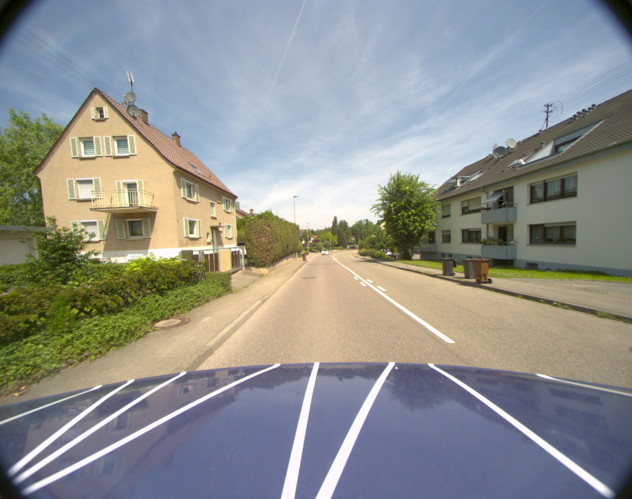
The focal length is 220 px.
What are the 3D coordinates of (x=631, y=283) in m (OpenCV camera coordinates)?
(13.28, 1.30, 9.37)

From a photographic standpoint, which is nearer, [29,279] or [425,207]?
[29,279]

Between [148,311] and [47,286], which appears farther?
[47,286]

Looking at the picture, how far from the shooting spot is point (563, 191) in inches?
500

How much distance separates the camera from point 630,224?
9.84 metres

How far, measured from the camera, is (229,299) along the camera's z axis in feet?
25.1

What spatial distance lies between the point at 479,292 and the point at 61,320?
1082 cm

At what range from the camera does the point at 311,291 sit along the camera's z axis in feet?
29.1

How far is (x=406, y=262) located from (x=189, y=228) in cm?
2007

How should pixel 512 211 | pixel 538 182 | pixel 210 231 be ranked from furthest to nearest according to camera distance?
pixel 210 231 → pixel 512 211 → pixel 538 182

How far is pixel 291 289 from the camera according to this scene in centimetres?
940

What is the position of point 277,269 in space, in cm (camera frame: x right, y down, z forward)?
(-296, 130, 1664)

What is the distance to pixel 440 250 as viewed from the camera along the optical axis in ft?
81.0

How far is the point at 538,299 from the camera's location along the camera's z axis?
21.7 ft

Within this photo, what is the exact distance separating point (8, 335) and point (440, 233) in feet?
92.3

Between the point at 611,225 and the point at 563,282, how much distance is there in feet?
14.3

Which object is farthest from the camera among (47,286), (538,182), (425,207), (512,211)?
(425,207)

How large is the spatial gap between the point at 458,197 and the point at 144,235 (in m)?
25.6

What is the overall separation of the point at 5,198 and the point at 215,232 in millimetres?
15888

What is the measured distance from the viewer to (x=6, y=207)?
17833 millimetres

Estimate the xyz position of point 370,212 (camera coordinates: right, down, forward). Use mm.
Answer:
(5610, -4216, 23561)

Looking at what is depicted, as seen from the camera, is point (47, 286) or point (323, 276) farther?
point (323, 276)

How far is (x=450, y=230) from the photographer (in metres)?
22.7
